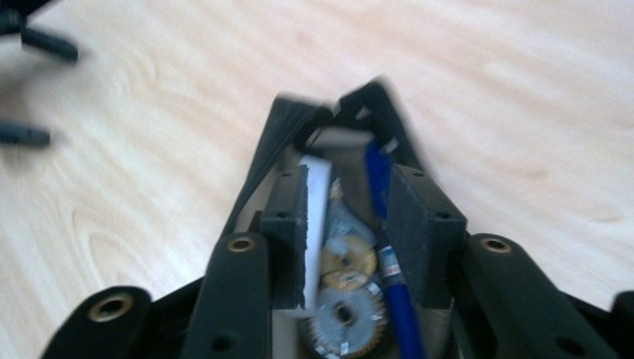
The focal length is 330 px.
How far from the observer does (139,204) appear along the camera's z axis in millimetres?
231

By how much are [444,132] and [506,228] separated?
0.238 feet

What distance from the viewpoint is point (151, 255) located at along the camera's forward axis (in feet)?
0.70

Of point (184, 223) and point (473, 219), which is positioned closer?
point (473, 219)

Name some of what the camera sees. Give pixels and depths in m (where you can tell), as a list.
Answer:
- white strip [314, 217]: 0.192 m
- blue pen-like stick [388, 247]

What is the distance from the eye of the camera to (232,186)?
0.743 ft

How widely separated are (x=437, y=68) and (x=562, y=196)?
0.401 ft

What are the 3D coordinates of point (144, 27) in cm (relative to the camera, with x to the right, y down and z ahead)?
(-17.0, -15.0, 31.9)

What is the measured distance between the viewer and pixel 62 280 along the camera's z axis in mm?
214

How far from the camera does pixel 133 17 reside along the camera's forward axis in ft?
1.08

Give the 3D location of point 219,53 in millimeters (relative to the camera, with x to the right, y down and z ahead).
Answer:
(-86, -112, 287)

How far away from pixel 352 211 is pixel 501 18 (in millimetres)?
203

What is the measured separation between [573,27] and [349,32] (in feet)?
0.56

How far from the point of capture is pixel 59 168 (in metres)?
0.26

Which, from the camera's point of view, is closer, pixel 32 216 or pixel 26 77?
pixel 32 216

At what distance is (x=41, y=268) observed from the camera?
0.720ft

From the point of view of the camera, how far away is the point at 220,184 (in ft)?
0.75
